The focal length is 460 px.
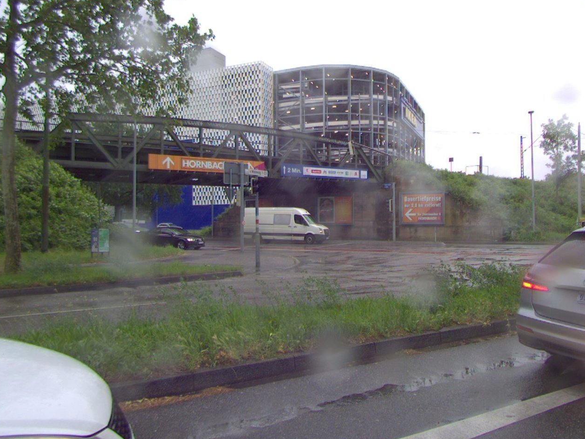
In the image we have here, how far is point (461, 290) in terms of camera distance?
6.91m

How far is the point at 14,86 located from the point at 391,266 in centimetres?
1186

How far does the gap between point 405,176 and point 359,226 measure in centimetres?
609

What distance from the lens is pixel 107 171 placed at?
114 feet

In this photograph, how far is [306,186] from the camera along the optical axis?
46904mm

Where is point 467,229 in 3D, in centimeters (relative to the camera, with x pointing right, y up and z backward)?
(1494, -84, -3896)

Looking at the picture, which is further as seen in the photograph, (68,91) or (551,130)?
(551,130)

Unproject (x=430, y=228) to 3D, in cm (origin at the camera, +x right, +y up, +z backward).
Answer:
(1214, -74, -4028)

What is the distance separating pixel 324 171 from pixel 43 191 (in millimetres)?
23984

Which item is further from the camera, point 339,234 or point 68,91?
point 339,234

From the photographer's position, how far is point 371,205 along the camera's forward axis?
139 feet

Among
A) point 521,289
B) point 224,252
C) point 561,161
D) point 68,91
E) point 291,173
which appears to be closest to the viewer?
point 521,289

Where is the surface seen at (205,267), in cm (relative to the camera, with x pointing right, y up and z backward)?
(-257, -136, -1352)

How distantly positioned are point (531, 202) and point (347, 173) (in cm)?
1788

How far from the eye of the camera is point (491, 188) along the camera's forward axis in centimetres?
4089

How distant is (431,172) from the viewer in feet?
137

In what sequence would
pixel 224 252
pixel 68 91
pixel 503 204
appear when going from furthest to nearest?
pixel 503 204
pixel 224 252
pixel 68 91

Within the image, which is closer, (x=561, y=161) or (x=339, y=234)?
(x=339, y=234)

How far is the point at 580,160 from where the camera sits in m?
46.0

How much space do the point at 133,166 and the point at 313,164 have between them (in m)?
14.7

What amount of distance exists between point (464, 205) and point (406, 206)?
488 cm

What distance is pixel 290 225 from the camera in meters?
33.3

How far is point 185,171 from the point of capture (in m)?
37.6
